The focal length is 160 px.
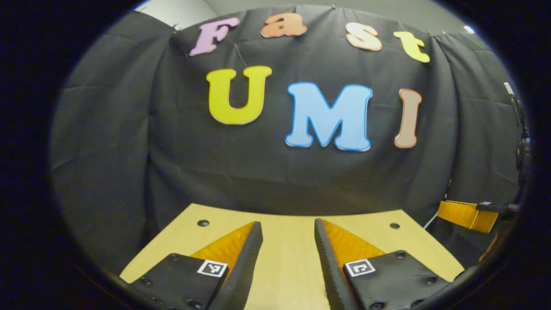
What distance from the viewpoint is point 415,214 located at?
57.4cm

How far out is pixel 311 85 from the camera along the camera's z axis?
1.742ft

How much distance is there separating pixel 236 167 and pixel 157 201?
626mm

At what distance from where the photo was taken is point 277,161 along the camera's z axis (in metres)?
0.625

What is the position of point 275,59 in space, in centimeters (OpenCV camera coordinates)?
(-0.8, -42.4, 52.9)

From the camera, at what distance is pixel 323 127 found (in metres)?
0.565

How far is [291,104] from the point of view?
1.888 ft

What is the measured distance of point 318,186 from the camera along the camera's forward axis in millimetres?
633

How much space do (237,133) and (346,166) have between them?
0.463m

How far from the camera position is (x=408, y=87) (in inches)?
18.66

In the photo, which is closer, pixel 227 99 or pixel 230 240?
pixel 230 240

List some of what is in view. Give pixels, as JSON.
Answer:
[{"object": "pale wooden desktop", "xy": [284, 277]}, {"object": "black cloth wall", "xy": [118, 145]}]

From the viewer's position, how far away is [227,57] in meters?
0.545

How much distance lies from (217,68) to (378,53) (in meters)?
0.712

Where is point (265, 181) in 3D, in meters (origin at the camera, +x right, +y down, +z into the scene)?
(-0.043, 0.124, 0.646)

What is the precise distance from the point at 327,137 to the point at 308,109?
13.6 cm

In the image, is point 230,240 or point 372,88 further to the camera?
point 372,88
